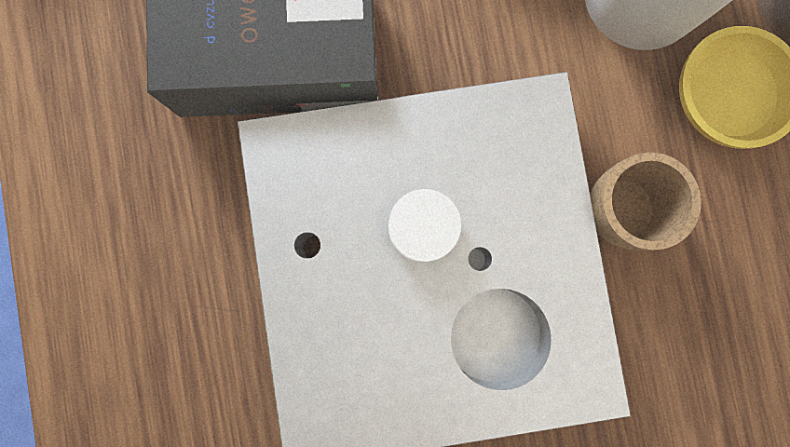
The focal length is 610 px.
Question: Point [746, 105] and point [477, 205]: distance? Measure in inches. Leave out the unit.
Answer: 6.9

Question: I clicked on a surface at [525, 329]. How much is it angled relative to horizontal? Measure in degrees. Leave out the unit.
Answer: 0

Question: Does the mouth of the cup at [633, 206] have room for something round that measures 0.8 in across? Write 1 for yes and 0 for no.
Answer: 1

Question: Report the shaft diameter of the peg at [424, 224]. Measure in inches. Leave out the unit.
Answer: 1.4

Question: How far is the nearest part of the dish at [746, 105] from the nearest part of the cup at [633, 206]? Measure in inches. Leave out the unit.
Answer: 1.4

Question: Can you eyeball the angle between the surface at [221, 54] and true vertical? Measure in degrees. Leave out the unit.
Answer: 90

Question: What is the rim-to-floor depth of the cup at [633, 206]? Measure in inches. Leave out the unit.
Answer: 1.5

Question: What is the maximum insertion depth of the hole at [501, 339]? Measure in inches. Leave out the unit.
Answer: 0.9

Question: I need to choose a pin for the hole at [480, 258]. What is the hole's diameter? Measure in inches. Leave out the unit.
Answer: 0.5

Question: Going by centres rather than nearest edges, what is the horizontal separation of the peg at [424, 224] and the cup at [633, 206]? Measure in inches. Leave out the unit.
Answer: 4.6

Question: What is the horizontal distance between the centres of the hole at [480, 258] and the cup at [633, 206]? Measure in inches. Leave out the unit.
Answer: 3.6

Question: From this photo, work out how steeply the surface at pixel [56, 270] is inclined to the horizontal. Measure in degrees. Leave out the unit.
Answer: 0

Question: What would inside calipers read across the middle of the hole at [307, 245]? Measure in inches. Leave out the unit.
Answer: 0.5

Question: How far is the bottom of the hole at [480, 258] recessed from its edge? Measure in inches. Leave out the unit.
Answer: 0.9

